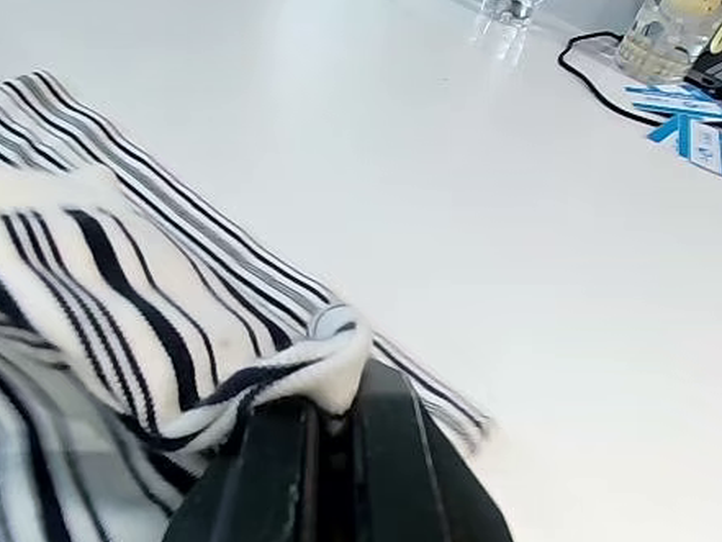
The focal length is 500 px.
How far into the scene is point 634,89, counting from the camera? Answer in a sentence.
Point 634,89 is at a depth of 53.3 cm.

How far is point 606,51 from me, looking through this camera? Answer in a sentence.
Looking through the camera, point 606,51 is about 60.4 cm away.

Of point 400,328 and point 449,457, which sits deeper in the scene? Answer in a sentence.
Comparing how far point 400,328 and point 449,457 are from the camera, the farther is point 400,328.

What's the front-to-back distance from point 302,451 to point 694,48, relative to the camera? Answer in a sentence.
Depth-wise, point 694,48 exceeds point 302,451 by 47.5 cm.

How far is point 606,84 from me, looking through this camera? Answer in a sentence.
Point 606,84 is at a depth of 53.1 cm.

